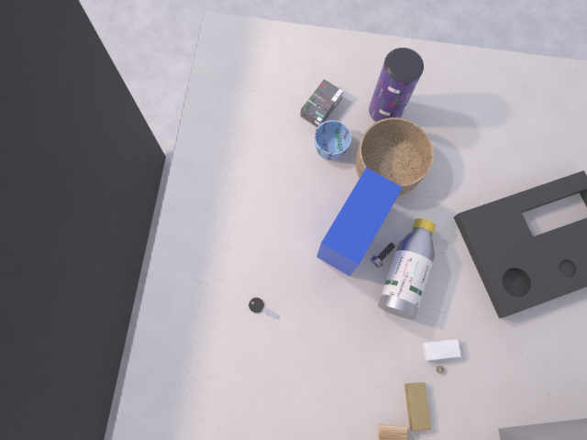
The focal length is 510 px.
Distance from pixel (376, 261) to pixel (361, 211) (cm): 9.3
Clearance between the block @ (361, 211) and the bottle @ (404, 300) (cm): 3.6
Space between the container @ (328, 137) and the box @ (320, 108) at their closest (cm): 0.6
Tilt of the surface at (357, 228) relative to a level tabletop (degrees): 0
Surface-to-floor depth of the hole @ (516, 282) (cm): 1.8
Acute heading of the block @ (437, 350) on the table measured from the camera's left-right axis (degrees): 6
